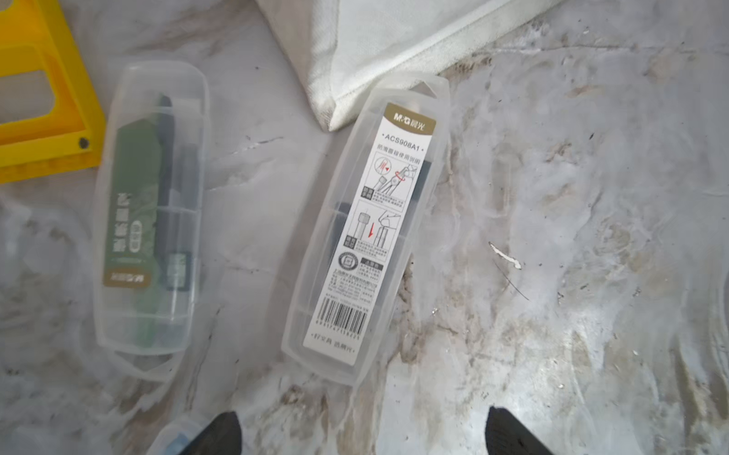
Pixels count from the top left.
- How much distance separates the camera from point (224, 13) in centimeters? Roughly is fine.
- Approx. 17 centimetres.
- Compute the depth of point (309, 246) in camera coordinates. I need it in centimeters. Roughly is fine.
- Approx. 14 centimetres.
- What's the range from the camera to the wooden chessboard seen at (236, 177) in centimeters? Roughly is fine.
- This photo doesn't show any wooden chessboard.
- I need the actual distance from the canvas bag seen at (383, 23) to point (405, 116), not the on-screen one. I need it in centimeters. Roughly is fine.
- Approx. 3 centimetres.
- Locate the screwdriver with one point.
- I can't tell, because I don't see any screwdriver.
